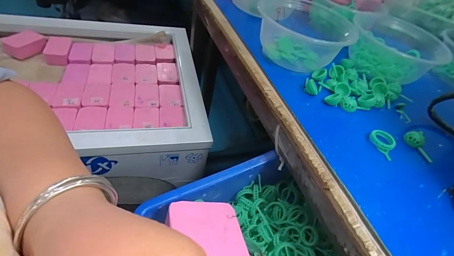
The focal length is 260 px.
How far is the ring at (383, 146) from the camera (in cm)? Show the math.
Opposite edges: (369, 136), (391, 159)
Real size ≈ 3.4 cm
Size in pixels = √((391 - 369)² + (159 - 136)²) = 32 px
Depth = focal length · real size / size in pixels = 260 · 3.4 / 32 = 27.6 cm
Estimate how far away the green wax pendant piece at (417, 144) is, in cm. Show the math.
Opposite edges: (403, 136), (432, 161)
Real size ≈ 4.2 cm
Size in pixels = √((432 - 403)² + (161 - 136)²) = 38 px
Depth = focal length · real size / size in pixels = 260 · 4.2 / 38 = 28.7 cm
